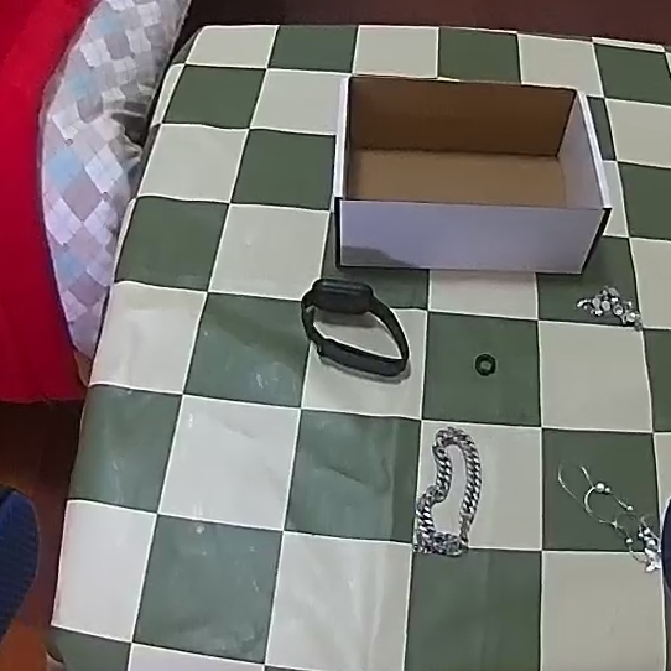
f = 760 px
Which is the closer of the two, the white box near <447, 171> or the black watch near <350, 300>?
It looks like the black watch is nearer.

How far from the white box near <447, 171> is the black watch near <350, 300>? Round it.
roughly 6 inches

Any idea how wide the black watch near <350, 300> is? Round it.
It's about 3 inches across.

